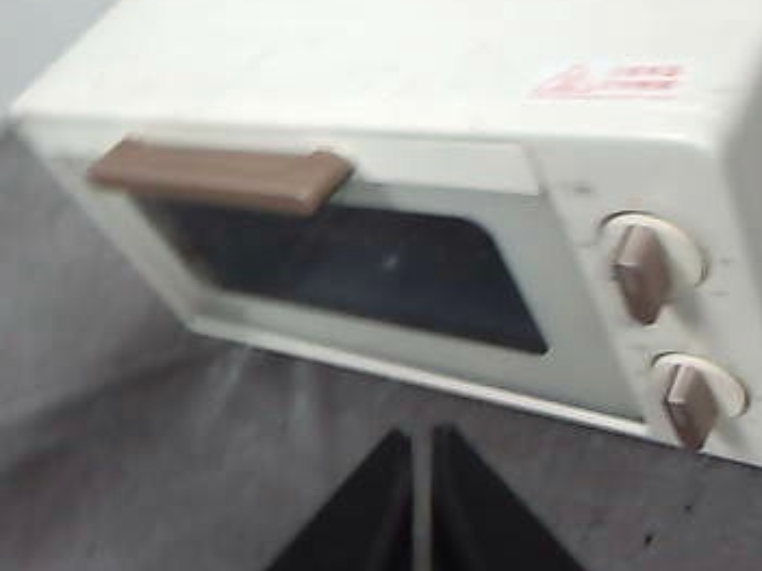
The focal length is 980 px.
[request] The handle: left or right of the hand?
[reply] left
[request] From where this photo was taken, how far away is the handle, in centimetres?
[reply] approx. 38.0 centimeters
